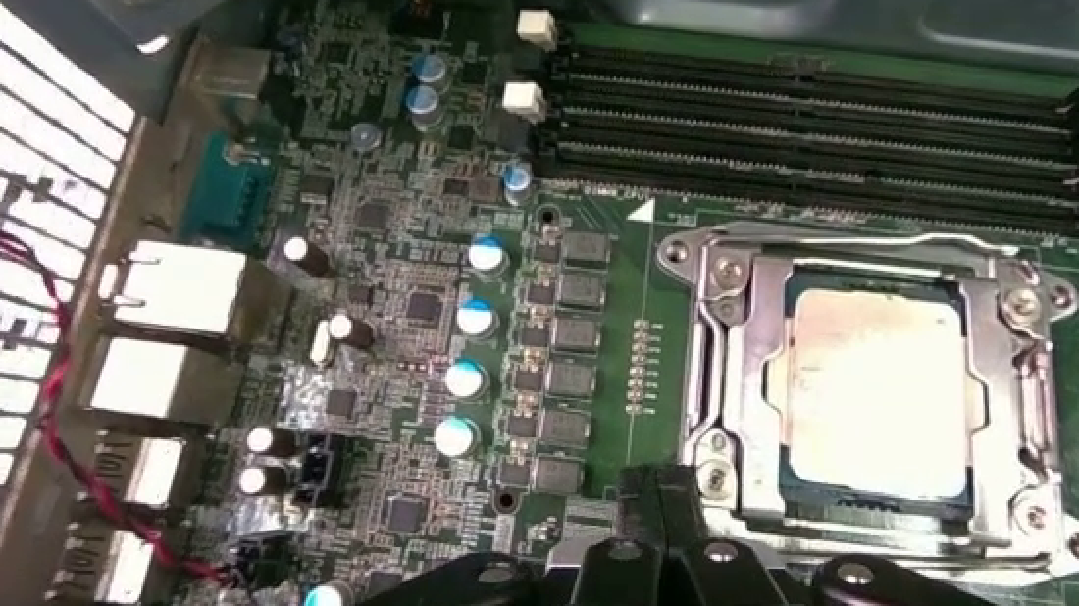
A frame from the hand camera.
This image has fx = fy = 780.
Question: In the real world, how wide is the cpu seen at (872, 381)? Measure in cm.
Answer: 4.6 cm

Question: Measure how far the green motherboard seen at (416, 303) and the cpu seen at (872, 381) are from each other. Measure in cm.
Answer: 10.8 cm

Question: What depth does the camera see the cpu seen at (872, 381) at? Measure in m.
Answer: 0.175 m

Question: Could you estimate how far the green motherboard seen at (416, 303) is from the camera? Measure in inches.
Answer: 7.4 in

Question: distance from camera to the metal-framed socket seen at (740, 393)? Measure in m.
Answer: 0.176 m

